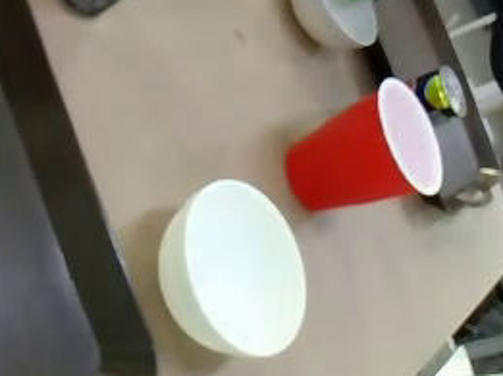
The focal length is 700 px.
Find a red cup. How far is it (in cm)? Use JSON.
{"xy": [372, 153], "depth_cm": 52.4}
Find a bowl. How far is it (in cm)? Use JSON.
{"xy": [230, 259], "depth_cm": 43.4}
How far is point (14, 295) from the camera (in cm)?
35.2
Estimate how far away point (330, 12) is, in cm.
66.2
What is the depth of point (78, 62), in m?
0.437
